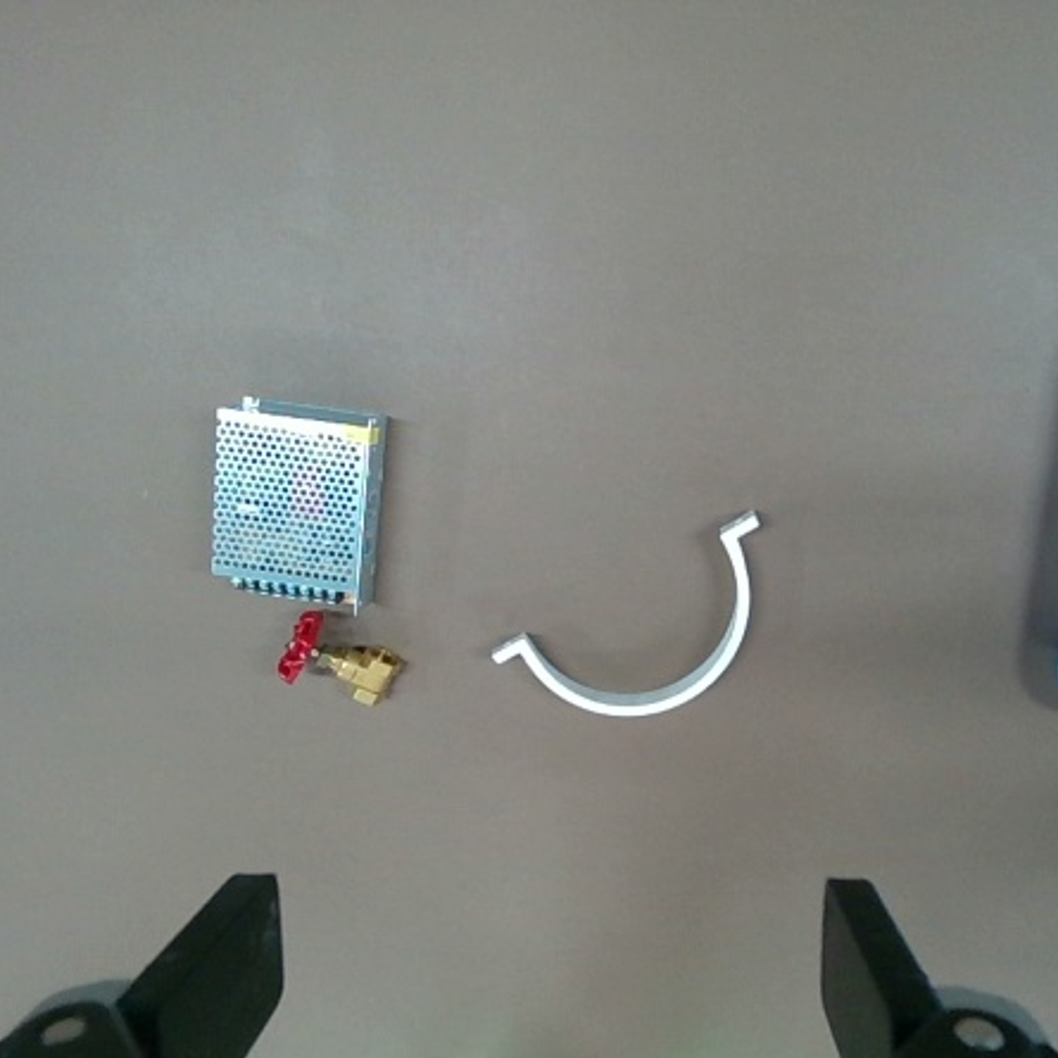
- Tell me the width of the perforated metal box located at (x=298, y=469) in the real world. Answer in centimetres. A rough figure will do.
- 10 centimetres
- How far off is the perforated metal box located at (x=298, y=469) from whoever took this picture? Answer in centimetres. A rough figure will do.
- 59 centimetres
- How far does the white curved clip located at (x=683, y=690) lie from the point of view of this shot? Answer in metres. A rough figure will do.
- 0.62 metres
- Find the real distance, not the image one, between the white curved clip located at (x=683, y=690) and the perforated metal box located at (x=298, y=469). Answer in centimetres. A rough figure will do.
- 29 centimetres
